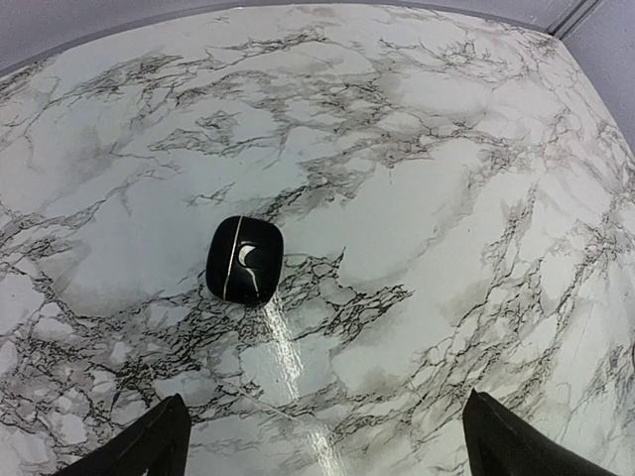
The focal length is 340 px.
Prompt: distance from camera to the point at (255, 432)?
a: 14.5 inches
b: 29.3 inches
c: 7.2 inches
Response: c: 7.2 inches

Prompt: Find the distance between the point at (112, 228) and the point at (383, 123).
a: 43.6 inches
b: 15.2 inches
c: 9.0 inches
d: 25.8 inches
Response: c: 9.0 inches

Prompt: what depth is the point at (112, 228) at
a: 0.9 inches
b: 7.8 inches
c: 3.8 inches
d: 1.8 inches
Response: b: 7.8 inches

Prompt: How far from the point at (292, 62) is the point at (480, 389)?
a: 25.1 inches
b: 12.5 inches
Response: b: 12.5 inches

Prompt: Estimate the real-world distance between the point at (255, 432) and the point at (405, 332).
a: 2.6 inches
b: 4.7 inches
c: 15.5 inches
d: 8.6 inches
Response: b: 4.7 inches

